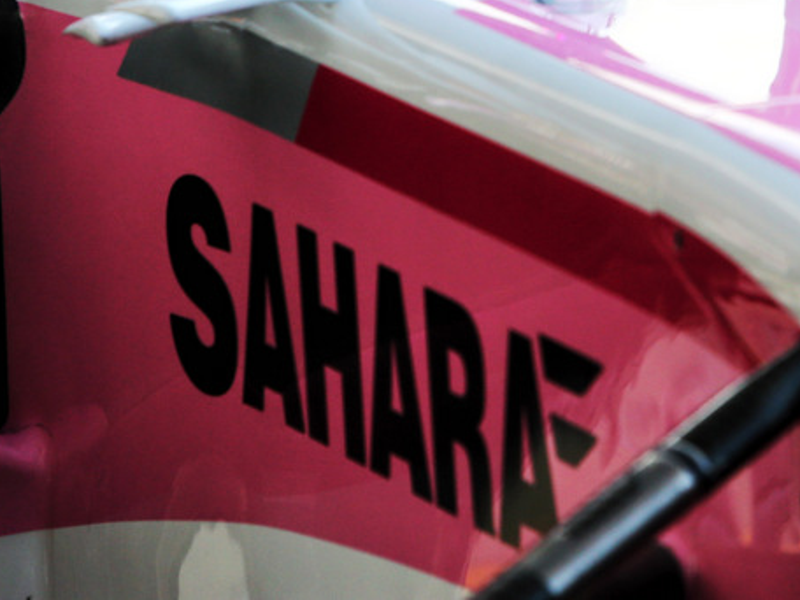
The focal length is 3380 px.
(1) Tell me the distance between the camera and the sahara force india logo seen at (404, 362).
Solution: 1.38m
